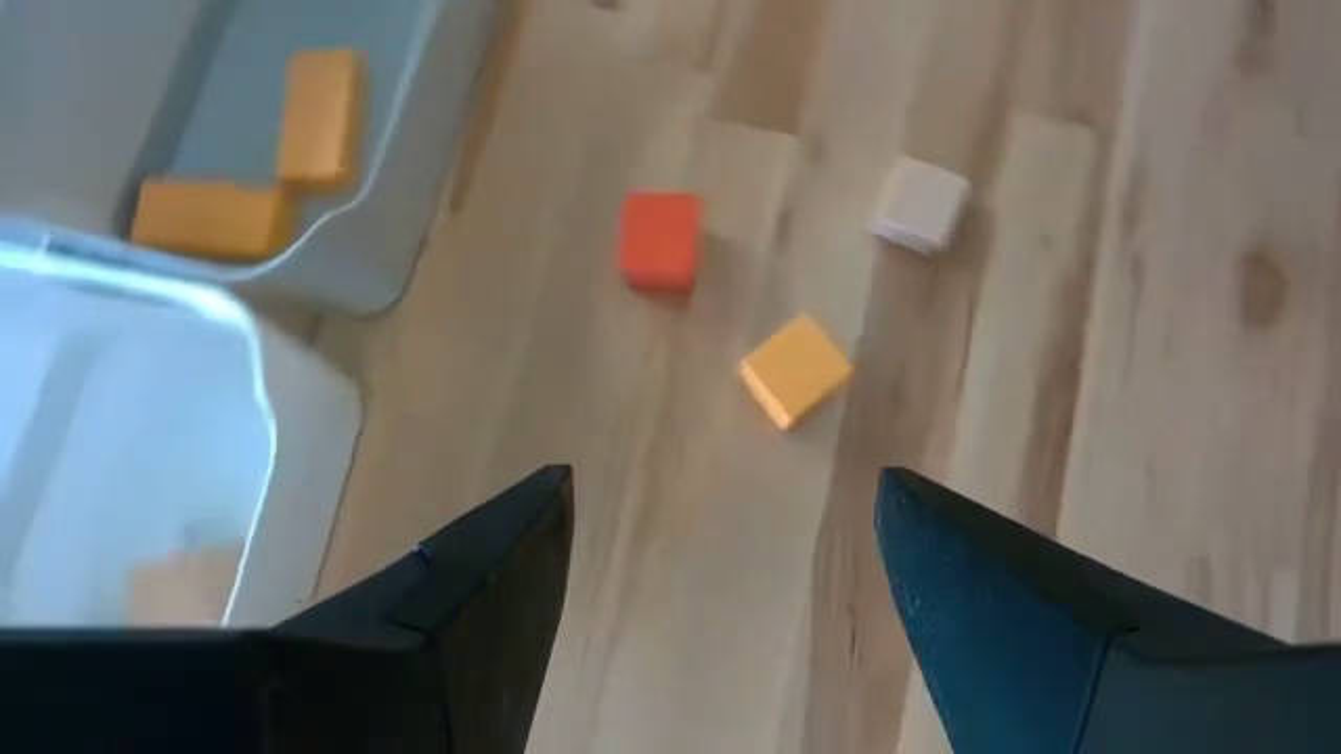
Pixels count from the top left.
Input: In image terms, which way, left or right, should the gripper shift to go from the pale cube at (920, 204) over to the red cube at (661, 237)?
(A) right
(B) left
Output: (B) left
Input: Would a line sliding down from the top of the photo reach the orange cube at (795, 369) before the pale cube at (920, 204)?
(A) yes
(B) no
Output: (B) no
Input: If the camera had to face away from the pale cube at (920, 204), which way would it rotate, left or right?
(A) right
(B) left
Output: (B) left
